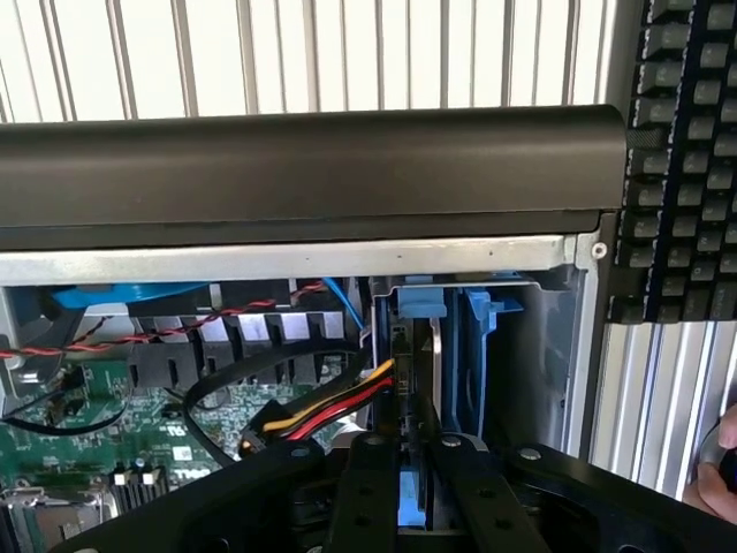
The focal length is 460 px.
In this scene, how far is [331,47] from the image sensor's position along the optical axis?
286mm

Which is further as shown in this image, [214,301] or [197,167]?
[214,301]

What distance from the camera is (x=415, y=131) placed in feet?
0.435

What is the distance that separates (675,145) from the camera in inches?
10.57

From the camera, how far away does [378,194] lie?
134 mm

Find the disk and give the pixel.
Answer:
(417, 507)

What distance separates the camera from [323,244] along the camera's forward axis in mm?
139

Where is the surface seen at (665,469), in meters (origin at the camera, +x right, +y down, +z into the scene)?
(0.244, 0.155, 0.369)

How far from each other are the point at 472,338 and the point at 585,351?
0.178ft

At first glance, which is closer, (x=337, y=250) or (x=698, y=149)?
(x=337, y=250)

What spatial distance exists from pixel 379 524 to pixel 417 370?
0.100m

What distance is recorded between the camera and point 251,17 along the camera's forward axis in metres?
0.281

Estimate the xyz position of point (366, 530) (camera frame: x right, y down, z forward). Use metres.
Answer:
(0.000, 0.040, 0.071)

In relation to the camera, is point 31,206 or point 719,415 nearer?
point 31,206

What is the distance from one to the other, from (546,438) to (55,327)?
0.668 ft

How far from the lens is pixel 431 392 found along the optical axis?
0.570 ft

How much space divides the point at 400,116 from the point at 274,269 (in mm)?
60

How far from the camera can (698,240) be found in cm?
27.8
